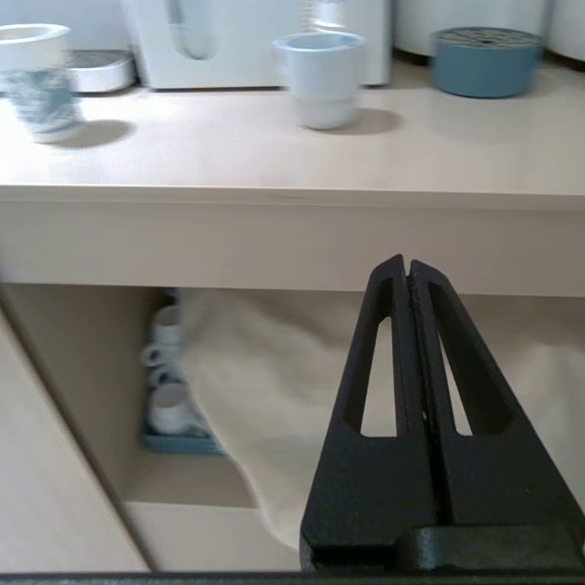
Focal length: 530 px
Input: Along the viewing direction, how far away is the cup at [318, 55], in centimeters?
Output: ~45.9 centimeters.
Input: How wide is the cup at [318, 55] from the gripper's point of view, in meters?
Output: ~0.073 meters.
